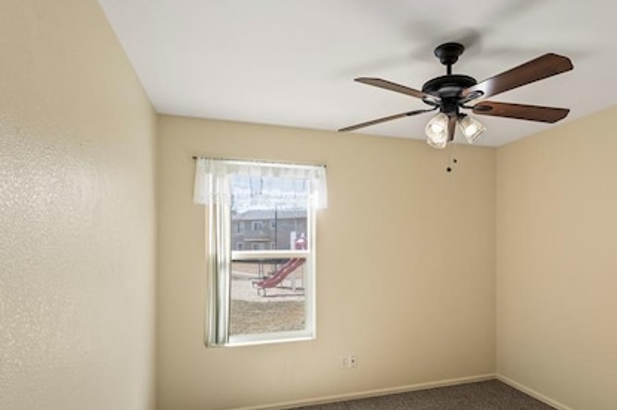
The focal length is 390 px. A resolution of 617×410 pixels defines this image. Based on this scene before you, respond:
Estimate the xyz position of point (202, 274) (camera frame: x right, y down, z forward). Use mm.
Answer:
(-849, 591, 3333)

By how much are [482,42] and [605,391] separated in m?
2.70

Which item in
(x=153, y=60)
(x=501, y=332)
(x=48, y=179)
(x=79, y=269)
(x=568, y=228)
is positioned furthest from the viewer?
(x=501, y=332)

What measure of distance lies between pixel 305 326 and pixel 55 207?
259 cm

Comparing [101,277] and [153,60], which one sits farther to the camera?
[153,60]

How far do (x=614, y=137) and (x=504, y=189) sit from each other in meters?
1.20

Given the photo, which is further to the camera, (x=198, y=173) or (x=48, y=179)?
(x=198, y=173)

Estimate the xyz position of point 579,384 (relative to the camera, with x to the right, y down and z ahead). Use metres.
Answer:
(2.23, 1.47, 2.83)

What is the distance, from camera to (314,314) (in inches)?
136

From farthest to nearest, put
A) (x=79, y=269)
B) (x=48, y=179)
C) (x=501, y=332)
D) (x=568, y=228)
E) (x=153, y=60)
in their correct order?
(x=501, y=332) → (x=568, y=228) → (x=153, y=60) → (x=79, y=269) → (x=48, y=179)

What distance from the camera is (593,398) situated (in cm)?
269

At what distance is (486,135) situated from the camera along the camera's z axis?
12.0 ft

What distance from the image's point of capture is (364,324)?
11.6ft

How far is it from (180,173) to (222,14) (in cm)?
169

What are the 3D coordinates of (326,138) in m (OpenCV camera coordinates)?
(0.19, -0.58, 3.62)

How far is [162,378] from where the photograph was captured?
3.16 meters

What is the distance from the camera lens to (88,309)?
63.2 inches

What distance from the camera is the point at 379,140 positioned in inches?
147

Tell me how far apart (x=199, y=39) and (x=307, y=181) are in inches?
65.5

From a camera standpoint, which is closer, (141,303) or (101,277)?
(101,277)

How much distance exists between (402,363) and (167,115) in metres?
2.99

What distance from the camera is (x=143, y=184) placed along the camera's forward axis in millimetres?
2725

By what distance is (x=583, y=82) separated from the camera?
2.40 m
